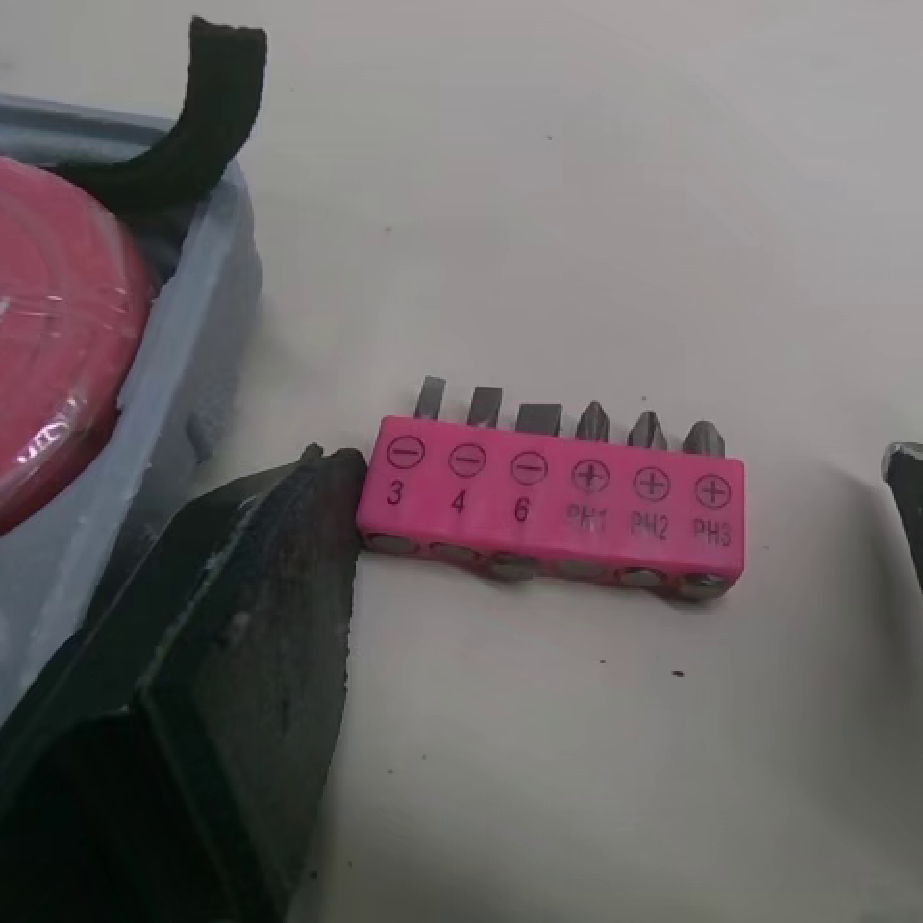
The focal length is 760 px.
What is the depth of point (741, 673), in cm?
9.2
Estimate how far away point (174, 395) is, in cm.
8.5
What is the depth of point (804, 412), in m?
0.11
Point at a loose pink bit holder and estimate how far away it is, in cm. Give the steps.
Location: (560, 512)
Edges: (370, 462), (744, 523)
Size in pixels = sqrt((744 - 370)^2 + (523 - 462)^2) = 379 px
True size ≈ 4.7 cm
Distance = focal length * true size / size in pixels = 760 * 4.7 / 379 = 9.4 cm
